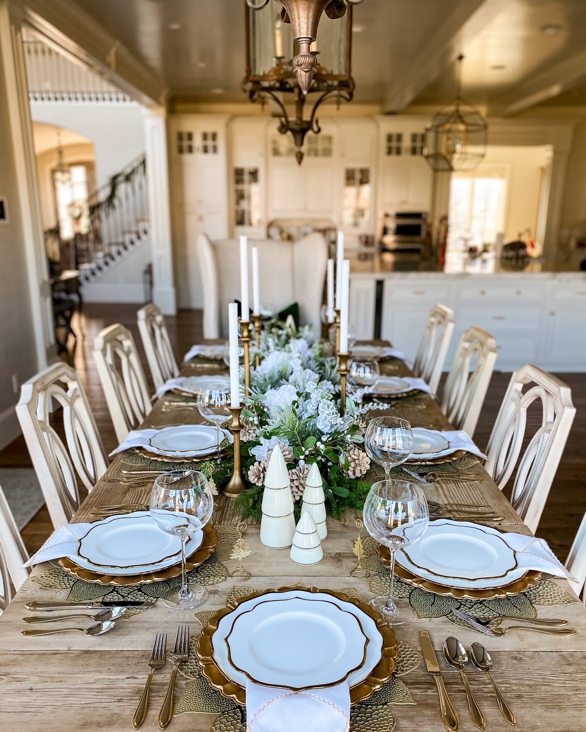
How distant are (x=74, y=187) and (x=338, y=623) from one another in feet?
46.5

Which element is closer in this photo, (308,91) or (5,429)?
(308,91)

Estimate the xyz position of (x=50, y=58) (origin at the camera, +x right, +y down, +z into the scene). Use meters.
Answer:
(-3.88, -4.92, 9.43)

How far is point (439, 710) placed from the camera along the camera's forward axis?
0.77 meters

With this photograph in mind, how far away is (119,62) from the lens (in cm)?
589

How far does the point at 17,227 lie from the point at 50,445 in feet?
9.86

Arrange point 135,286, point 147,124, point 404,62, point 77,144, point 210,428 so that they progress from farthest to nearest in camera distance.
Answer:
point 77,144 → point 135,286 → point 147,124 → point 404,62 → point 210,428

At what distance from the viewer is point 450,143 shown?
239 inches

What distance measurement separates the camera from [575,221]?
9.68m

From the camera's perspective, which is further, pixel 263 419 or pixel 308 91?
pixel 308 91

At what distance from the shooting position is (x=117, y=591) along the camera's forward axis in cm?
102

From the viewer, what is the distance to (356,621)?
0.89 metres

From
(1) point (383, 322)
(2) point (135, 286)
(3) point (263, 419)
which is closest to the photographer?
(3) point (263, 419)

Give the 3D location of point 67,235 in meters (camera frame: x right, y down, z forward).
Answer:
(-5.11, -2.97, 13.40)

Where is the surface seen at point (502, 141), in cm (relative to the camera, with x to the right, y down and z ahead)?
(323, -345, 908)

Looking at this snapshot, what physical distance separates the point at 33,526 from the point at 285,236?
6.44 metres

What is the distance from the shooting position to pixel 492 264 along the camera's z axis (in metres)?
5.75

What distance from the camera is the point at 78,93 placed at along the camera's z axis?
9734mm

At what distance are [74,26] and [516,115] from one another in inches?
271

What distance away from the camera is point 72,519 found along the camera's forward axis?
126 cm

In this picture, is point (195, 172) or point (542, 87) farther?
point (195, 172)

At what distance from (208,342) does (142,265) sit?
6933 millimetres

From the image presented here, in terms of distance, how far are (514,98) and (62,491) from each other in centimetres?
847
